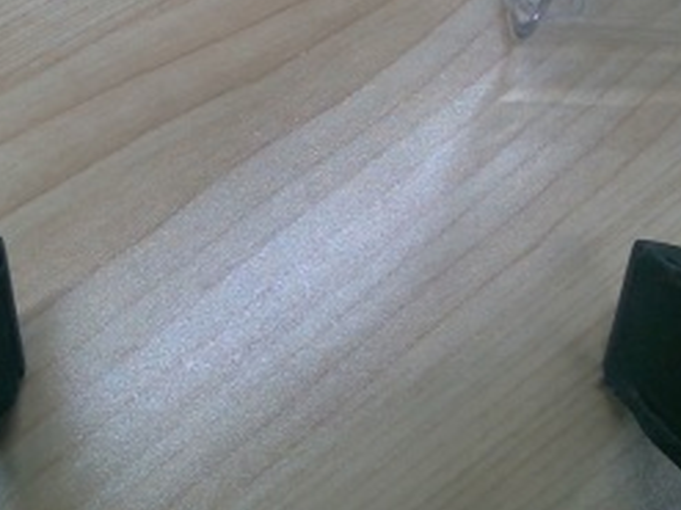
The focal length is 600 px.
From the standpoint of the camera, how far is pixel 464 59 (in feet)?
0.416

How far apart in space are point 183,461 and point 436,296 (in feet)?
0.163

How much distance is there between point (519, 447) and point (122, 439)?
0.062 m

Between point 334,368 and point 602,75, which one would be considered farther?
point 602,75

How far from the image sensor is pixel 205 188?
4.23 inches

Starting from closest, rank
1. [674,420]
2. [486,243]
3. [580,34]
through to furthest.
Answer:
1. [674,420]
2. [486,243]
3. [580,34]

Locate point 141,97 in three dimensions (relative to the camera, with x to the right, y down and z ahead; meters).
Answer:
(-0.039, -0.031, 0.114)

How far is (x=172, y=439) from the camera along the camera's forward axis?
3.53 inches

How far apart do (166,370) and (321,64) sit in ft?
0.223

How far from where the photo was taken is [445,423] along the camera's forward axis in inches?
3.78

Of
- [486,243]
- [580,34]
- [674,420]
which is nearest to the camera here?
[674,420]

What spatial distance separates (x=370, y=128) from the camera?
0.384 ft

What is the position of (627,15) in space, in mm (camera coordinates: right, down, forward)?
(61, -51, 137)

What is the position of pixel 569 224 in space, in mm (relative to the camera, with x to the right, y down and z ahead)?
(41, -5, 113)

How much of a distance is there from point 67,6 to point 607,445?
131 millimetres

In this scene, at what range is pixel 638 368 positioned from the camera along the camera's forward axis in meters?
0.085

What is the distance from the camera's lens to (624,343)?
0.286 feet

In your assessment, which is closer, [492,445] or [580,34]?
[492,445]

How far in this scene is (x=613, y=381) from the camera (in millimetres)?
100

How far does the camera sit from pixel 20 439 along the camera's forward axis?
86mm

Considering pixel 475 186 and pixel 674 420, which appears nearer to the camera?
pixel 674 420

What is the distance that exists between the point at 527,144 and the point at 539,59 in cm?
2.2

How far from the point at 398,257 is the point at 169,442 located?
49mm
